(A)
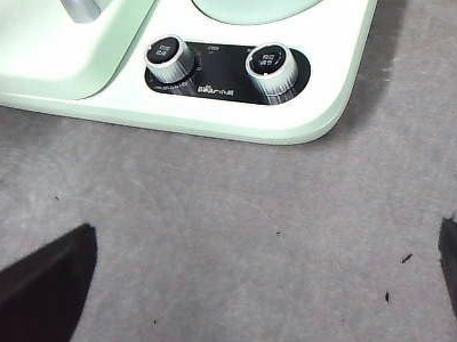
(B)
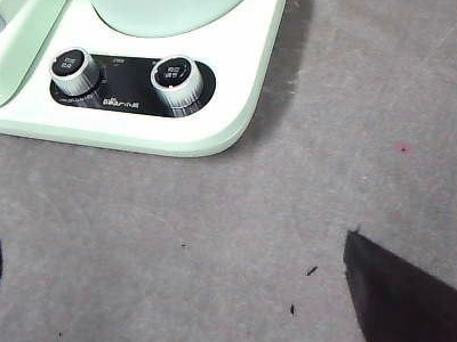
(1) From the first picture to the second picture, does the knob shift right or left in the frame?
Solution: left
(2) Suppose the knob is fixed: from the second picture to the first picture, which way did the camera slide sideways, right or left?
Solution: left
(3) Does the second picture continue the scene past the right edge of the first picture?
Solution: yes
